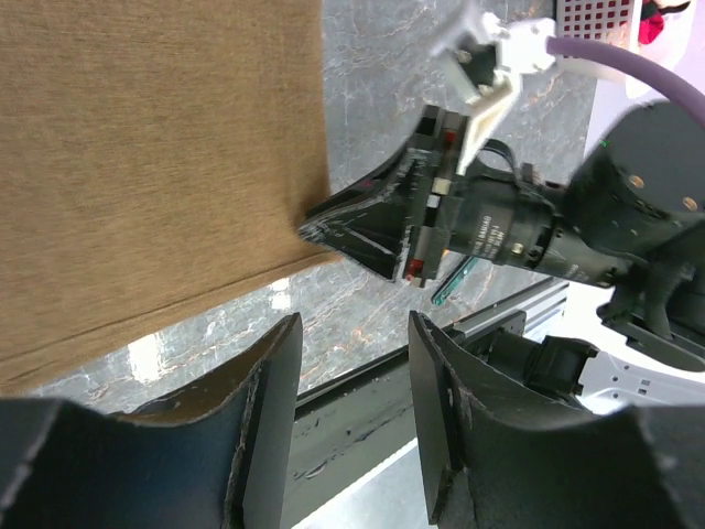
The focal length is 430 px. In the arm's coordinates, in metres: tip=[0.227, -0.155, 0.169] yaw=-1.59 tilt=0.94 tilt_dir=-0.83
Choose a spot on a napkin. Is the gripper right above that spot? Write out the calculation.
Napkin: pixel (155, 166)
Spot straight below the gripper: (166, 243)
Gap right in the picture ~ -0.001 m
Gap up in the picture ~ 0.045 m
Picture right, in the arm's axes = (cos(yaw), sin(yaw)) = (cos(-1.59), sin(-1.59)) = (-0.019, -1.000)
Picture up, in the arm's axes = (-sin(yaw), cos(yaw)) = (1.000, -0.019)
Move = gap right * picture right + gap up * picture up = -0.001 * (-0.019, -1.000) + 0.045 * (1.000, -0.019) = (0.045, 0.000) m
New position = tip + move = (0.227, -0.155) + (0.045, 0.000) = (0.272, -0.155) m
Distance to move = sqrt(0.045**2 + 0.000**2) = 0.045 m
Lined up (within 0.02 m)? 0.045 >= 0.02, so no
